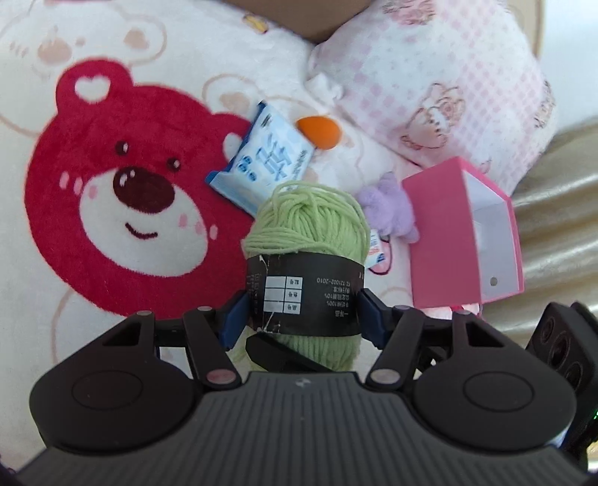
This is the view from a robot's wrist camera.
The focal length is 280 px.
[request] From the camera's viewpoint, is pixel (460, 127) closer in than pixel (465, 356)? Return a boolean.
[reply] False
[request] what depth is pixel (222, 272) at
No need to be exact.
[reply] 229 mm.
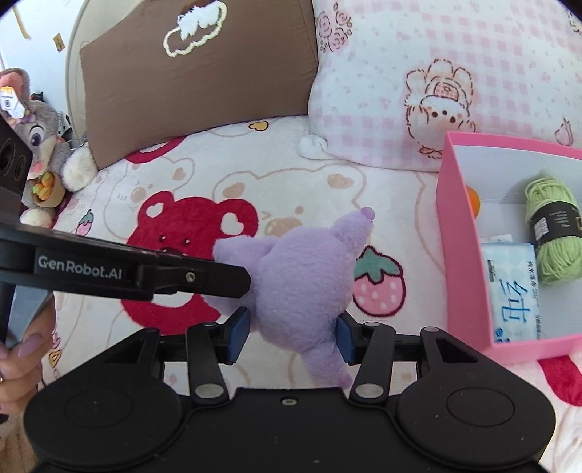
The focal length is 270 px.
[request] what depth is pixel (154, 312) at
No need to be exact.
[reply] 317 mm.
